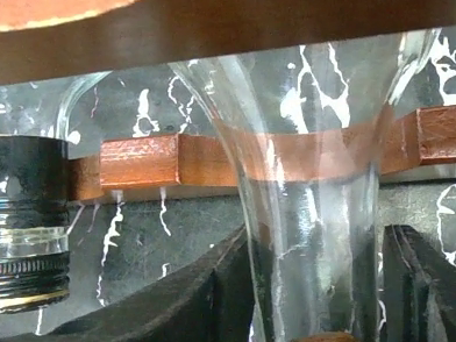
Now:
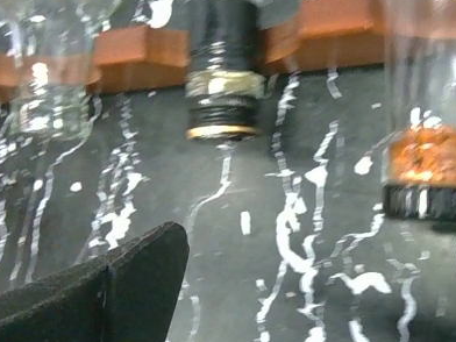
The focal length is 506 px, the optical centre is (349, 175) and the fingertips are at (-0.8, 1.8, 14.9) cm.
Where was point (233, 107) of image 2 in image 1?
[24, 273]
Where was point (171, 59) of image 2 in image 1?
out of view
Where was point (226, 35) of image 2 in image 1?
[12, 184]
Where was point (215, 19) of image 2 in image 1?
out of view
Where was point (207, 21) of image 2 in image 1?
out of view
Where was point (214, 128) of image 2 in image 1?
out of view
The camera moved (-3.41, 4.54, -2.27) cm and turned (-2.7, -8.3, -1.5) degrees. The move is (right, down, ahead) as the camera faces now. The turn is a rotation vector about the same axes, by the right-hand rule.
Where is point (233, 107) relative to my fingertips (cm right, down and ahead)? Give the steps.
In image 1: (24, 273)
Lens distortion: small
Without the rotation = (24, 273) rotated by (2.7, 8.3, 1.5) degrees = (119, 235)
Shift in y = 235 - 107 = 128 px
Pixels from centre = 235 - 175 = 60 px
Depth = (focal length · move down - pixels from centre · move ahead) / shift = (506 · 4.54 - 60 · (-2.27)) / 128 = (2297.24 - (-136.2)) / 128 = 2433.44 / 128 = 19.0 cm
Right of the camera = (x - centre x) · depth / focal length = (233 - 349) · 19.0 / 506 = -4.4 cm
Down from the camera = (y - centre y) · depth / focal length = (107 - 175) · 19.0 / 506 = -2.6 cm
From the fingertips = (right, down, depth) - fingertips = (-4.4, -2.6, 19.0) - (-0.8, 1.8, 14.9) = (-3.6, -4.4, 4.1) cm
If I closed now, would that point be between the fingertips? no
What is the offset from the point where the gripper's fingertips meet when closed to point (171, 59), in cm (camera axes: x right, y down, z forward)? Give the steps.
In image 1: out of view, so can't triangulate
Depth ≈ 21.2 cm
Right of the camera = (x - centre x) · depth / focal length = (171 - 349) · 21.2 / 506 = -7.5 cm
Down from the camera = (y - centre y) · depth / focal length = (59 - 175) · 21.2 / 506 = -4.9 cm
From the fingertips = (right, down, depth) - fingertips = (-7.5, -4.9, 21.2) - (-0.8, 1.8, 14.9) = (-6.7, -6.7, 6.3) cm
If I closed now, would that point be between the fingertips? no
